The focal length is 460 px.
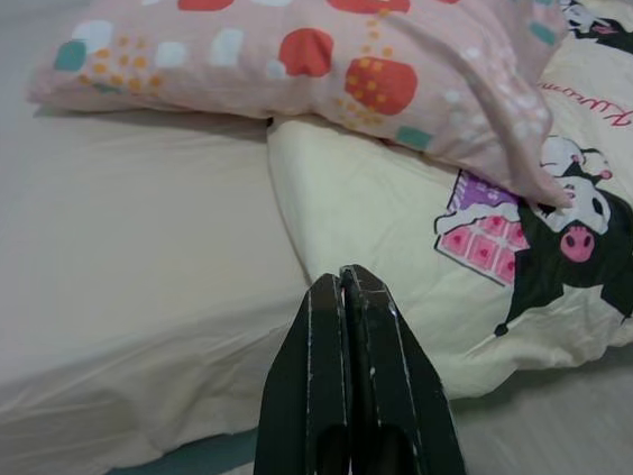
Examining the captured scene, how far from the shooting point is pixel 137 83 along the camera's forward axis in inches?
21.92

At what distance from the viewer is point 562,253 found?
0.477 metres

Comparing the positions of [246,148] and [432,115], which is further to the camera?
[246,148]

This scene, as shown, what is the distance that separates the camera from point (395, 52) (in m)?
0.470

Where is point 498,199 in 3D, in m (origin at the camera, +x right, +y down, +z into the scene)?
(0.189, -0.039, 0.483)

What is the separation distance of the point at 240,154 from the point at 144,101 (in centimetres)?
14.2

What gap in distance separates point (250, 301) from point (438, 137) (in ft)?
0.836

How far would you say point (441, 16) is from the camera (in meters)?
0.486

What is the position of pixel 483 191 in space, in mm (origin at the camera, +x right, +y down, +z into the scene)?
(175, -48, 489)

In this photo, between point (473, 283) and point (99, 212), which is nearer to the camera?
point (473, 283)

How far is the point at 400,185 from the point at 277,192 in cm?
13.7

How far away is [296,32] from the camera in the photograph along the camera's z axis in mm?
490

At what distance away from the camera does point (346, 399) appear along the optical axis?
70 millimetres

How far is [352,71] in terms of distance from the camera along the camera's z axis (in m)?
0.478

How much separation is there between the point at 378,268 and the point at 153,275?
0.232 m

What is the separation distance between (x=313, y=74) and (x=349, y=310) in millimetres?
442

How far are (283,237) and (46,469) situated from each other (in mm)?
384

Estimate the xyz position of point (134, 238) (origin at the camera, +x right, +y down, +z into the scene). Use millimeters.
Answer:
(-201, 2, 510)

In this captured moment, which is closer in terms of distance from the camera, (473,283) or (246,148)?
(473,283)

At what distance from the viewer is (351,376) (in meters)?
0.078

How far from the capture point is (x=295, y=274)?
469 mm
